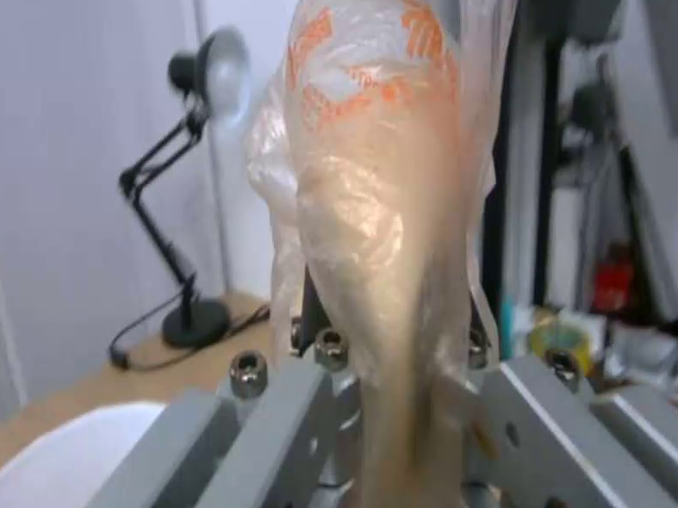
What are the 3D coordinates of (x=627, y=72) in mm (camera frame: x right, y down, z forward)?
(1591, -752, 2294)

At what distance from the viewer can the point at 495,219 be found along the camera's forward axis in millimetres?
775

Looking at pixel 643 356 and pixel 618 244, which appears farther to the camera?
pixel 618 244

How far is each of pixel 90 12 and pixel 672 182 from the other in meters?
2.75

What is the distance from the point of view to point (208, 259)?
1.05 m

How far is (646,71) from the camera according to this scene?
2.23 m

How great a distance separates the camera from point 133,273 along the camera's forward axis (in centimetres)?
121.4

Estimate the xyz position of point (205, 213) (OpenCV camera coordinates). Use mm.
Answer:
(-325, -75, 1014)

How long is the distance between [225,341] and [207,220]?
26.8cm

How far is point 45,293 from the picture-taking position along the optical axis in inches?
39.61

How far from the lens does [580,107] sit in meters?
2.02

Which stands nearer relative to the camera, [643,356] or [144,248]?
[144,248]

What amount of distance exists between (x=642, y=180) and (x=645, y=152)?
11.5 cm

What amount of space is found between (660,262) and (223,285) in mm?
2459

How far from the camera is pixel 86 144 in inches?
41.21

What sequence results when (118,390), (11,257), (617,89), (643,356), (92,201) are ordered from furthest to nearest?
(617,89), (643,356), (92,201), (11,257), (118,390)

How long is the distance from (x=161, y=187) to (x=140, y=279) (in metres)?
0.27

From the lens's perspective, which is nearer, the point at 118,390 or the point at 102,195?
the point at 118,390

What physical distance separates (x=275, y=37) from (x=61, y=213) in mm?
657

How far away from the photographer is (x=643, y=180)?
7.688 ft

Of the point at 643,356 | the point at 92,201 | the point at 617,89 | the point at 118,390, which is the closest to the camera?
the point at 118,390

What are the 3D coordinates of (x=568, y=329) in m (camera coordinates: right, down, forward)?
(0.522, 0.129, 0.957)

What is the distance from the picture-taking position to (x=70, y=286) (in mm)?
1067
